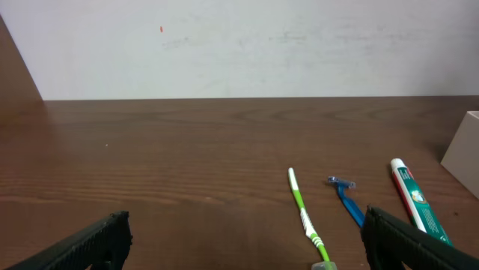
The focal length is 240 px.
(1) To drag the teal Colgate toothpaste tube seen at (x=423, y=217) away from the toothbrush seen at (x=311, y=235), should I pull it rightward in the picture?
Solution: Yes
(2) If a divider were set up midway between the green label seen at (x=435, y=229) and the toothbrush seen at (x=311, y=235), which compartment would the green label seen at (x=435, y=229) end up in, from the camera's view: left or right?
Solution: Right
